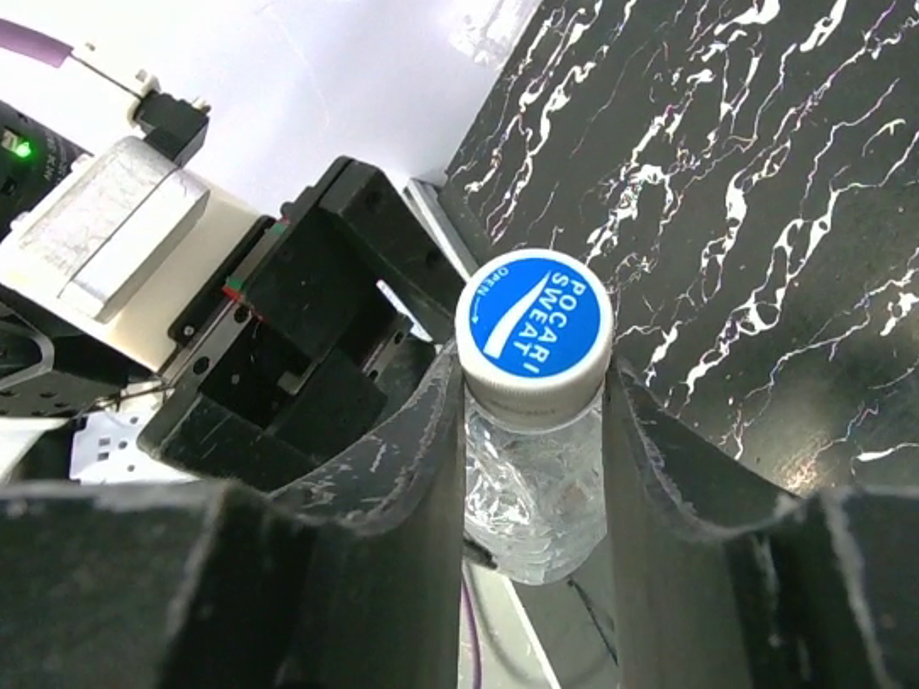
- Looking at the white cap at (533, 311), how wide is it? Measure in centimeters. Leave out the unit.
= 3.0
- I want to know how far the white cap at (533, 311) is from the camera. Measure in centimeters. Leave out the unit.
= 13.2
